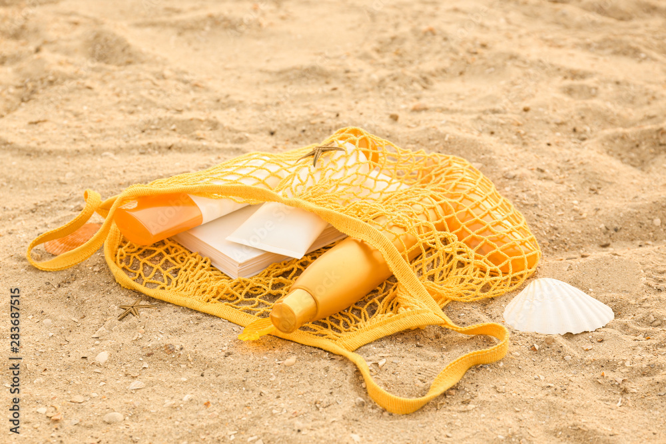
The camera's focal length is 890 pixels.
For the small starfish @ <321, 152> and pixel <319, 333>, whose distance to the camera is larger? The small starfish @ <321, 152>
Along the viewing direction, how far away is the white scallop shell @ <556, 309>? 79.9 cm
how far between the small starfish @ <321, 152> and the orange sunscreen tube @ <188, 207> 15.1 cm
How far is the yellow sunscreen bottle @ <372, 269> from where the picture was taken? 79.6 cm
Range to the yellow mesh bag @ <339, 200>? 85.5 cm
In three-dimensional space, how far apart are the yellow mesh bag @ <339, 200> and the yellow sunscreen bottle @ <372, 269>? 9.1 cm
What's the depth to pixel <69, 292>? 84.4 cm
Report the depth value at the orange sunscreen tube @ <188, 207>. 84.7 cm
